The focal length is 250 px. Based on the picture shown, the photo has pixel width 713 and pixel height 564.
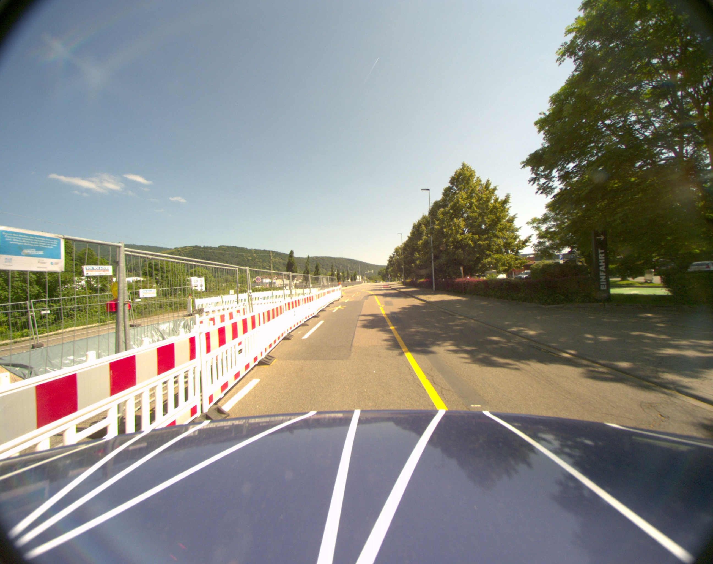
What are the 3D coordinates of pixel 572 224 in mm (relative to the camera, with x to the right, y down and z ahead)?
(9521, -2680, 11134)

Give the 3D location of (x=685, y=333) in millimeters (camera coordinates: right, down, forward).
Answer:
(7646, 1139, 5848)

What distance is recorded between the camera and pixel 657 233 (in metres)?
8.26

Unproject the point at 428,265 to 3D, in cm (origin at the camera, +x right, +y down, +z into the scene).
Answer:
(755, -204, 2664)

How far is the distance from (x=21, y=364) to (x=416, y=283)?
33.8 m

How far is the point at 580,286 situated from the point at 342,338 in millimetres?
9138

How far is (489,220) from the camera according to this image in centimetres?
2048

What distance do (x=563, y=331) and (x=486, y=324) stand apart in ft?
6.93

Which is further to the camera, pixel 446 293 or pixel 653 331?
pixel 446 293

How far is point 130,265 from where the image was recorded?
283 centimetres

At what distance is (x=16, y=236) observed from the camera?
226 feet

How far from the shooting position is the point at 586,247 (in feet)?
41.9

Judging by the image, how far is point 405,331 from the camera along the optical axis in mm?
8026

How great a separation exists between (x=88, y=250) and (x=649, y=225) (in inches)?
4545

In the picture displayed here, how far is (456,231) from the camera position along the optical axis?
65.4 ft

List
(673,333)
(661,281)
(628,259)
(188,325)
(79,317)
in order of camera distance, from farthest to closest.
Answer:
(79,317)
(628,259)
(661,281)
(673,333)
(188,325)

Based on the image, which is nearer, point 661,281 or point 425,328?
point 425,328

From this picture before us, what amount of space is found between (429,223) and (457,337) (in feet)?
67.6

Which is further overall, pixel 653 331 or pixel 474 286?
pixel 474 286

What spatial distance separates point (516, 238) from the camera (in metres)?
22.8

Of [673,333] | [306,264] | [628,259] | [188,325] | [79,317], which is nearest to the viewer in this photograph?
[188,325]

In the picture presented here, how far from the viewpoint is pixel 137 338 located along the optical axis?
12.9 meters

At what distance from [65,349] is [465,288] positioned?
21549mm
